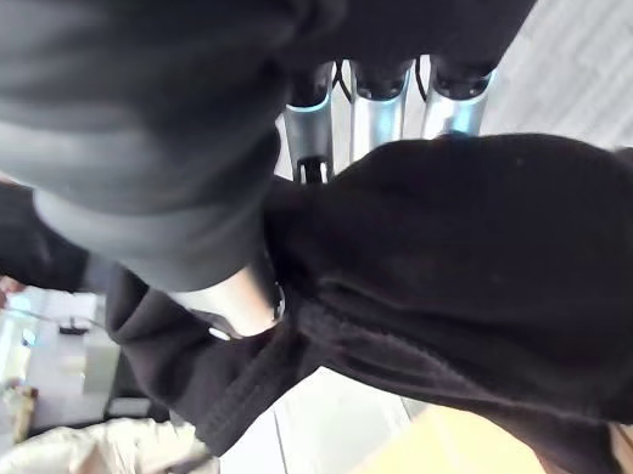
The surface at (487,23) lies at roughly 7.0 centimetres from the camera.
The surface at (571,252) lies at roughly 9.3 centimetres from the camera.
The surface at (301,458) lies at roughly 64.7 centimetres from the camera.
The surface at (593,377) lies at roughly 9.6 centimetres from the camera.
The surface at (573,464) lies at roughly 17.5 centimetres from the camera.
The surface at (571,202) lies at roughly 9.0 centimetres from the camera.
